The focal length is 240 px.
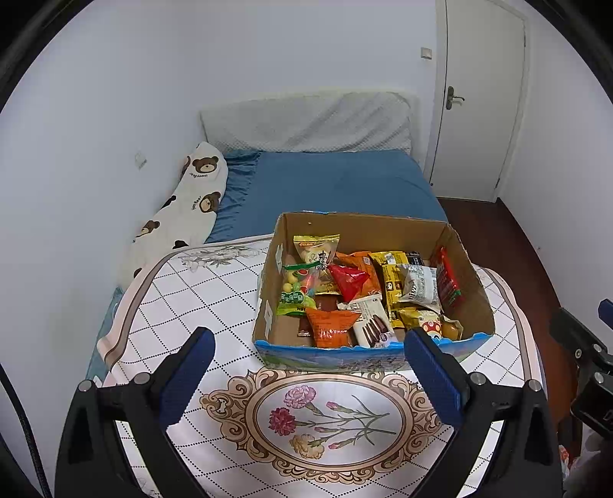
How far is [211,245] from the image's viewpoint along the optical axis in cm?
57.2

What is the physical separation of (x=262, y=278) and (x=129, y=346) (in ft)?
0.963

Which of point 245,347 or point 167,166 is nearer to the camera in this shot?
point 245,347

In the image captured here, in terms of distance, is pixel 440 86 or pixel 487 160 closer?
pixel 440 86

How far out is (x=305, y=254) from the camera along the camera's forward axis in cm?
41.2

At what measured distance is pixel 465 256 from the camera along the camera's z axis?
335 millimetres

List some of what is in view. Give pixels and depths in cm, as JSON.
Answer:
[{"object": "orange bag", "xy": [331, 326], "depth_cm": 31.6}, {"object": "green candy bag", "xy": [297, 287], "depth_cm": 36.9}, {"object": "floral medallion", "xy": [326, 418], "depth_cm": 28.1}, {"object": "red triangular packet", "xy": [351, 280], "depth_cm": 36.9}, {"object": "bear-print pillow", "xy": [184, 215], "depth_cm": 103.2}, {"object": "open cardboard box", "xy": [479, 307], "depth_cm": 28.4}]

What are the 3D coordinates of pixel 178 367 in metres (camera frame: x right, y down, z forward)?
(-0.048, 0.042, 0.073)

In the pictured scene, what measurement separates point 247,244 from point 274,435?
385 mm

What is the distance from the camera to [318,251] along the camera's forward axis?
1.362ft

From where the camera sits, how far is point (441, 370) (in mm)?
71

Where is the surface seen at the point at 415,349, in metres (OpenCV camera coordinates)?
(0.050, 0.042, 0.095)

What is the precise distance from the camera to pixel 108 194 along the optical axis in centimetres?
71.4

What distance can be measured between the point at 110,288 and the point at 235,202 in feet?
2.466

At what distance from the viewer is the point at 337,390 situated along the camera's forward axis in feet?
0.997

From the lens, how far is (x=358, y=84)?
117.7 centimetres

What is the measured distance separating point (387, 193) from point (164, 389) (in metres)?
1.194

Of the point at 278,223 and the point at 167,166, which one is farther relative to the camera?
the point at 167,166
